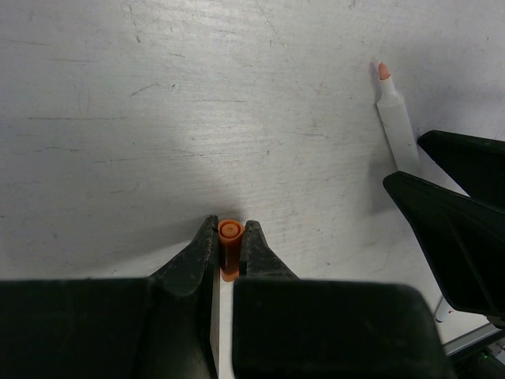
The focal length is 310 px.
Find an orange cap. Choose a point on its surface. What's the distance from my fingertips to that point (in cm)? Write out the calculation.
Where the fingertips would meet: at (235, 227), depth ≈ 14.9 cm
Orange cap: at (230, 249), depth ≈ 13.0 cm
Ahead = object depth - fingertip depth = 13.0 - 14.9 = -1.9 cm
Right of the fingertips ≈ -0.2 cm
Down from the fingertips ≈ 0.7 cm
Distance = sqrt(ahead^2 + right^2 + down^2) = sqrt((-1.9)^2 + (-0.2)^2 + 0.7^2) = 2.0 cm
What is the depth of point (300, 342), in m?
0.030
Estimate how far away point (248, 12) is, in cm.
11.2
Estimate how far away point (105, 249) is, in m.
0.133
